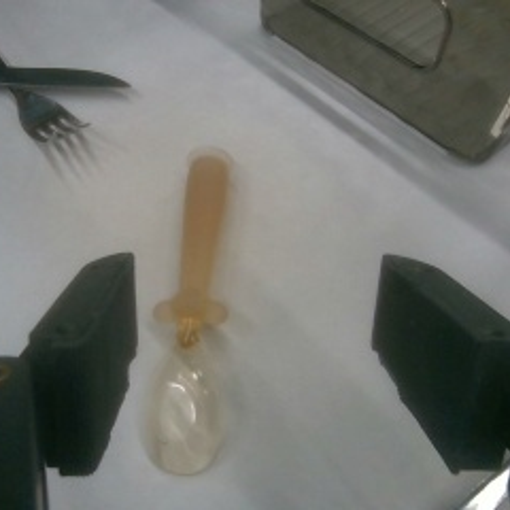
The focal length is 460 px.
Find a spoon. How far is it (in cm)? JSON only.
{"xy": [185, 434], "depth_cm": 15.9}
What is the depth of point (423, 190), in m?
0.202
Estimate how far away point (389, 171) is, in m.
0.209
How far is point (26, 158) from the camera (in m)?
0.233
